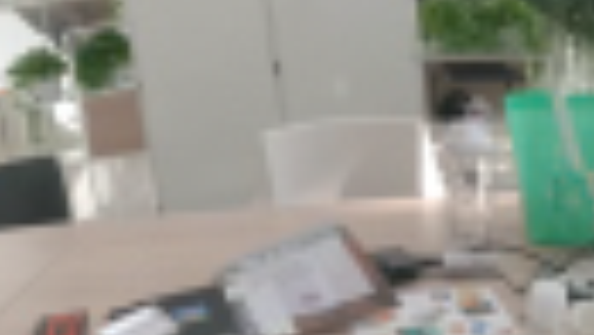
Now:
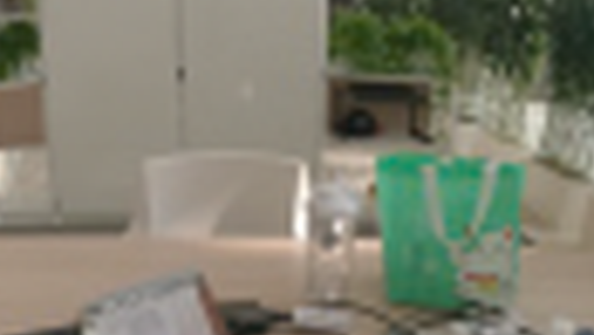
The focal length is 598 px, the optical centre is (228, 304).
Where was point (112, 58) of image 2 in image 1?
[205, 58]
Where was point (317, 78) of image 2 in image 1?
[412, 62]
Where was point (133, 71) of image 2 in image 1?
[227, 70]
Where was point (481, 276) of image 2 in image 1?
out of view
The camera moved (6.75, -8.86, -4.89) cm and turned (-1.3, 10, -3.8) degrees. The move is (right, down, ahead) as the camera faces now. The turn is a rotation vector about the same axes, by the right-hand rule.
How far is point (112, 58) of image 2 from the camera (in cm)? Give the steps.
Match in image 1: (205, 58)
Lens distortion: too large to triangulate
Depth ≈ 294.0 cm
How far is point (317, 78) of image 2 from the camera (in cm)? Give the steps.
Match in image 1: (412, 62)
Lens distortion: too large to triangulate
Depth ≈ 301.4 cm
